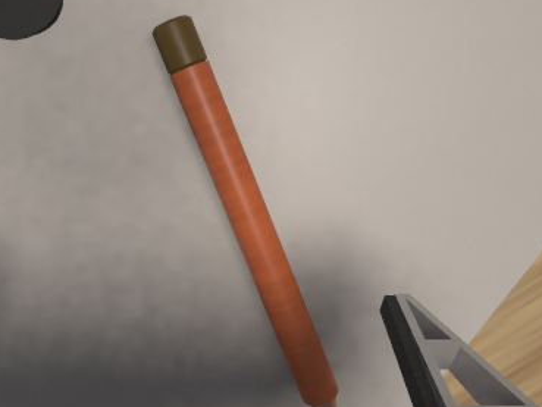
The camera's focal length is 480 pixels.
Is it more than 0.22 m from the camera to the marker at (247, 213)? Reply YES or NO.
NO

What depth would a depth sensor at the camera report for the spot at (190, 157)?
Depth: 0.151 m.

how far between the marker at (247, 213) and the spot at (171, 191)
Best guess: 0.027 m.

What's the z-distance of the spot at (146, 288) from the camera?
It's roughly 0.159 m from the lens.

